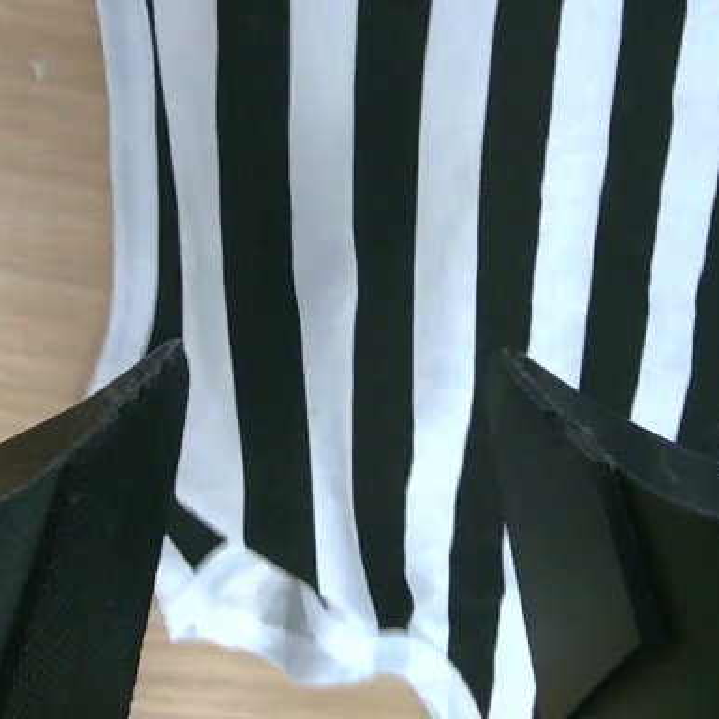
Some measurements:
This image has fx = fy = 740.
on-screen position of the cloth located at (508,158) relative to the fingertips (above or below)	Above.
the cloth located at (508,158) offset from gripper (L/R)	Right by 1.8 inches.
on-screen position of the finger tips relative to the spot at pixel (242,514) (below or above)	Above.
